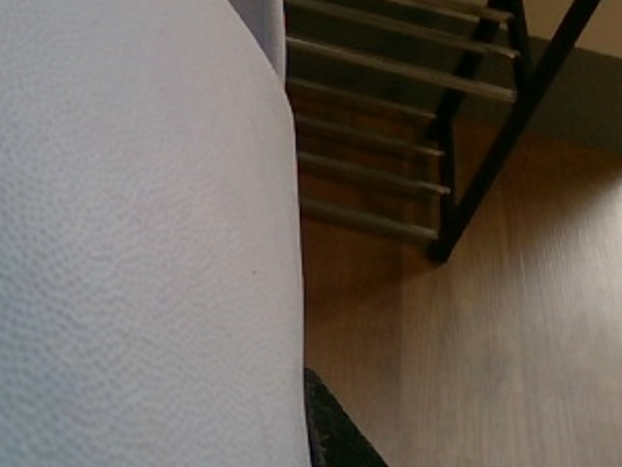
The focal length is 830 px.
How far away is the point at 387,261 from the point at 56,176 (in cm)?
71.8

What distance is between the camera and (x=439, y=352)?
71.9 cm

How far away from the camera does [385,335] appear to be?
2.351 ft

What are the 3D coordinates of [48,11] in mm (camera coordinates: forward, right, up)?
(64, -21, 18)

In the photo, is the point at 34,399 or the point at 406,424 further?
the point at 406,424

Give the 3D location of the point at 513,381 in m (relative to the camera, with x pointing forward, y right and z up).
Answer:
(0.716, 0.166, -0.123)

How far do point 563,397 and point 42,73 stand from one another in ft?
2.329

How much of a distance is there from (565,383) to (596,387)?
28mm

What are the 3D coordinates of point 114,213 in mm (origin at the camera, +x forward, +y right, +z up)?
(61, -15, 1)

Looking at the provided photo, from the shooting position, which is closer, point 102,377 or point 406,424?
point 102,377

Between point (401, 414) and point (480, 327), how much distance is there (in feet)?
0.406

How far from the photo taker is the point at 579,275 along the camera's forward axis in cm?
81.6

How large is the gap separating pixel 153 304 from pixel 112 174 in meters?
0.011

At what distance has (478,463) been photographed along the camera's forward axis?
65.7 cm

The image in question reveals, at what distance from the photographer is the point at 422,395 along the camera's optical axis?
0.685m

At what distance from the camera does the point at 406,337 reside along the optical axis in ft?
2.363

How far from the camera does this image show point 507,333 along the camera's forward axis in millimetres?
748

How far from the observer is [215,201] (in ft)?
0.231

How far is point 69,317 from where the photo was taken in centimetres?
5.7
